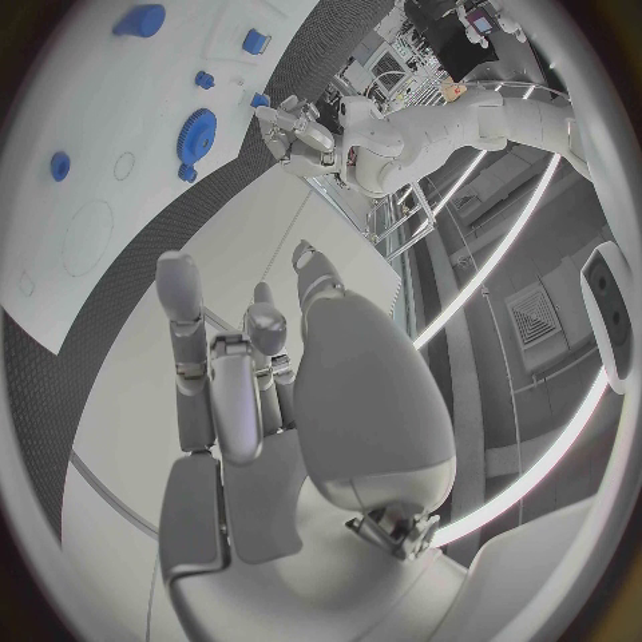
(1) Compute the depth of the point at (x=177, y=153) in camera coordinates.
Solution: About 11.1 cm.
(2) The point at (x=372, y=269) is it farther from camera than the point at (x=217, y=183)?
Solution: Yes.
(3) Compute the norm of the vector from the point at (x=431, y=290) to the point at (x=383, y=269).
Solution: About 186.2 cm.
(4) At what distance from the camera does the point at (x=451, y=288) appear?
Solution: About 208.5 cm.
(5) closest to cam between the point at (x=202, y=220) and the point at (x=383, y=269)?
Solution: The point at (x=202, y=220).
